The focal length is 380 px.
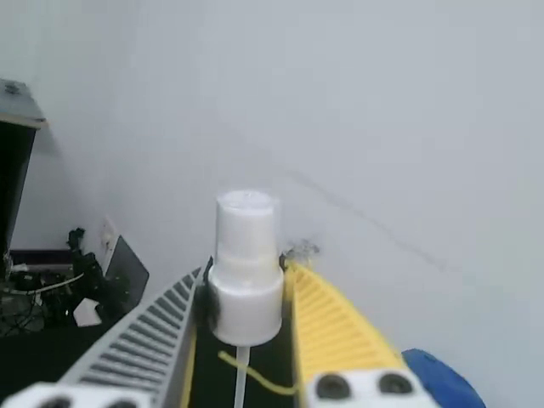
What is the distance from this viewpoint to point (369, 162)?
0.391 meters

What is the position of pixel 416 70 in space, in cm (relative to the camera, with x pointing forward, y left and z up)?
(36.0, -13.7, 12.5)

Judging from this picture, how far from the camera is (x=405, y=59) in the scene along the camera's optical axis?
36.8 centimetres

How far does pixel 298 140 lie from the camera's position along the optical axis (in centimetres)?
45.9

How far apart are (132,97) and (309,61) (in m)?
0.421

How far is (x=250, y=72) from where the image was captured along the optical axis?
1.710ft

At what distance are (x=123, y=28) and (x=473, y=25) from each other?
25.81 inches

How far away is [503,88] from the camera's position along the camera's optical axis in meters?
0.314

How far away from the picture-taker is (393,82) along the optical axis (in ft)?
1.232

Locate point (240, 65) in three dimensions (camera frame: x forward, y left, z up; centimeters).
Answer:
(53.4, 4.1, 19.1)

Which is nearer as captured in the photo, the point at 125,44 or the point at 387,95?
the point at 387,95

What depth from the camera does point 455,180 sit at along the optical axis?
0.338m

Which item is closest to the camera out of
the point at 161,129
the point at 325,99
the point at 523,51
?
the point at 523,51

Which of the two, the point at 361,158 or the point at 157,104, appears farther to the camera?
the point at 157,104

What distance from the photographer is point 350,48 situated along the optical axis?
1.360ft

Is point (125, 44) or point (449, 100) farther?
point (125, 44)

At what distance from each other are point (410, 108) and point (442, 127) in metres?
0.036

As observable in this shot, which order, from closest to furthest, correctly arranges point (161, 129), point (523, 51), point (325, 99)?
point (523, 51)
point (325, 99)
point (161, 129)

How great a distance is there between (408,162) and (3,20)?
3.302 ft

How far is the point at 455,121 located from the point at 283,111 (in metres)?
0.208

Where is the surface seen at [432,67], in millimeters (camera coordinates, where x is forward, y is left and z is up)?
(350, -147, 123)

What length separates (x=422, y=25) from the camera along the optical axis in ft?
1.179

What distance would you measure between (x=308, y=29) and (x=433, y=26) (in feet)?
0.505
